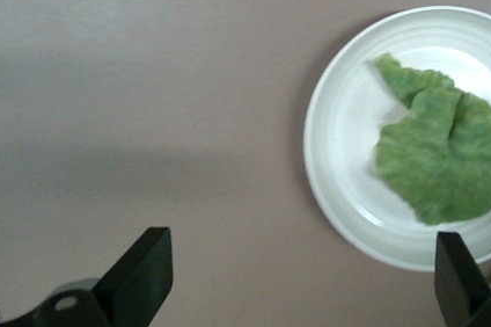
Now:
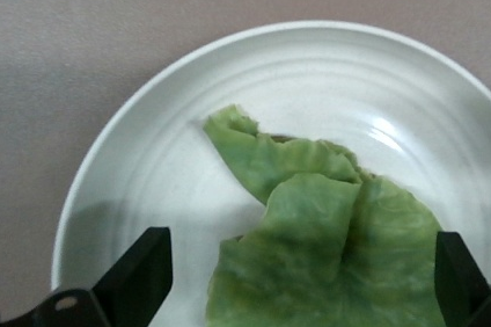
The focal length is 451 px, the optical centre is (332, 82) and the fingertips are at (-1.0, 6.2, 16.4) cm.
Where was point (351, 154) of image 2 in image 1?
[452, 80]
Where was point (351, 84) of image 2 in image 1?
[453, 40]
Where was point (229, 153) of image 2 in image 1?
[389, 78]
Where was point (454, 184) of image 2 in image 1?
out of view
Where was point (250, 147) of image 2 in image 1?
[400, 75]
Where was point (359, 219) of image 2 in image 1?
[458, 114]
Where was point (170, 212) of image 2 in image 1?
[353, 110]
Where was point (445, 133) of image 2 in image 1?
out of view
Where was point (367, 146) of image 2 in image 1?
[460, 75]
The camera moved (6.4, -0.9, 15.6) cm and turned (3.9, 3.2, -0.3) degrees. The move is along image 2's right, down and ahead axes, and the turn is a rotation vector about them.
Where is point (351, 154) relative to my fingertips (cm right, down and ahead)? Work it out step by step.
In image 1: (452, 80)
Lens distortion: small
With the camera's turn undone = (452, 80) rotated by (-3.9, -3.2, 0.3) degrees = (426, 111)
Parallax in x = 426 - 351 = 75 px
Pixels from centre = 426 - 332 = 94 px
Depth = (focal length × move right - pixels from centre × move ahead) / parallax = (451 × 6.4 - 94 × 15.6) / 75 = (2886.4 - 1466.4) / 75 = 1420 / 75 = 18.9 cm
Right of the camera = (x - centre x) × depth / focal length = (351 - 332) × 18.9 / 451 = 0.8 cm
Down from the camera = (y - centre y) × depth / focal length = (154 - 82) × 18.9 / 451 = 3.0 cm
Offset = (right, down, depth) - fingertips = (0.8, 3.0, 18.9) - (-1.0, 6.2, 16.4) = (1.8, -3.2, 2.5) cm
Between the fingers? no
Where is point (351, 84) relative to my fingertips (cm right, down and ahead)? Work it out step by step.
In image 1: (453, 40)
Lens distortion: small
With the camera's turn undone = (453, 40) rotated by (-3.9, -3.2, 0.3) degrees = (426, 72)
Parallax in x = 426 - 351 = 75 px
Pixels from centre = 426 - 332 = 94 px
Depth = (focal length × move right - pixels from centre × move ahead) / parallax = (451 × 6.4 - 94 × 15.6) / 75 = (2886.4 - 1466.4) / 75 = 1420 / 75 = 18.9 cm
Right of the camera = (x - centre x) × depth / focal length = (351 - 332) × 18.9 / 451 = 0.8 cm
Down from the camera = (y - centre y) × depth / focal length = (84 - 82) × 18.9 / 451 = 0.1 cm
Offset = (right, down, depth) - fingertips = (0.8, 0.1, 18.9) - (-1.0, 6.2, 16.4) = (1.8, -6.1, 2.5) cm
Between the fingers? no
